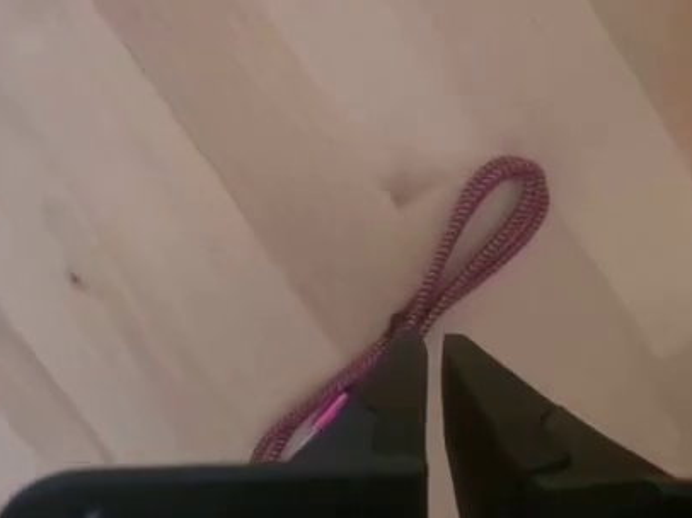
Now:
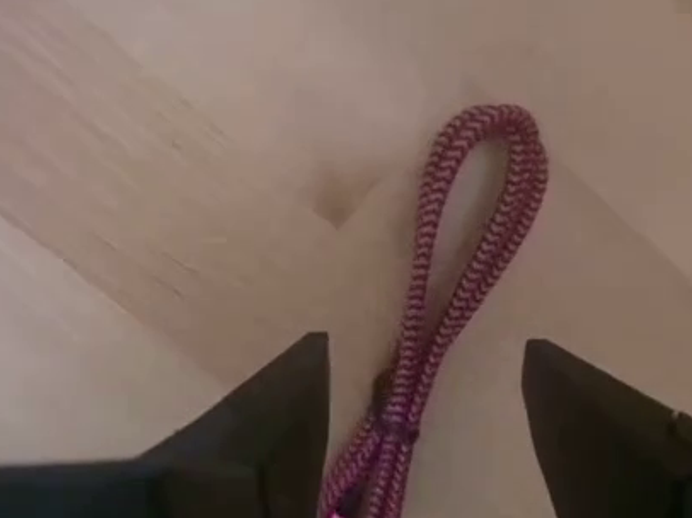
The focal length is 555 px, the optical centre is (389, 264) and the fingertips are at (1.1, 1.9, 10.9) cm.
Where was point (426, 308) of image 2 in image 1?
[440, 278]
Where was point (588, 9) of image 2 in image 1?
[600, 107]
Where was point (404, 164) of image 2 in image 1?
[452, 179]
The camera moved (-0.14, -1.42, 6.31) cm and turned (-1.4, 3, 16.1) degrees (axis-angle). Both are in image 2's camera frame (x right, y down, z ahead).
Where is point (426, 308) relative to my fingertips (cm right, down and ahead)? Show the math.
Match in image 1: (440, 278)
Lens distortion: small
Without the rotation = (440, 278) rotated by (1.4, -3, -16.1) degrees = (411, 254)
Parallax in y = 254 - 308 = -54 px
Pixels from centre = 254 - 264 = -10 px
Depth = (focal length * move down - pixels from centre * move ahead) / parallax = (555 * (-1.42) - (-10) * 6.31) / (-54) = (-788.1 - (-63.1)) / (-54) = -725 / (-54) = 13.4 cm
Right of the camera = (x - centre x) * depth / focal length = (426 - 389) * 13.4 / 555 = 0.9 cm
Down from the camera = (y - centre y) * depth / focal length = (308 - 264) * 13.4 / 555 = 1.1 cm
Offset = (right, down, depth) - fingertips = (0.9, 1.1, 13.4) - (1.1, 1.9, 10.9) = (-0.2, -0.8, 2.5) cm
Would the fingertips close on that exact spot? no
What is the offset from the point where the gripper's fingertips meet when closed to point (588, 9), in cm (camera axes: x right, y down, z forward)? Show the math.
Match in image 1: (600, 107)
Lens distortion: small
Without the rotation = (600, 107) rotated by (1.4, -3, -16.1) degrees = (516, 47)
Parallax in x = 516 - 588 = -72 px
Pixels from centre = 516 - 389 = 127 px
Depth = (focal length * move right - pixels from centre * move ahead) / parallax = (555 * (-0.14) - 127 * 6.31) / (-72) = (-77.7 - 801.37) / (-72) = -879.07 / (-72) = 12.2 cm
Right of the camera = (x - centre x) * depth / focal length = (588 - 389) * 12.2 / 555 = 4.4 cm
Down from the camera = (y - centre y) * depth / focal length = (9 - 264) * 12.2 / 555 = -5.6 cm
Offset = (right, down, depth) - fingertips = (4.4, -5.6, 12.2) - (1.1, 1.9, 10.9) = (3.3, -7.5, 1.3) cm
Would the fingertips close on that exact spot? no
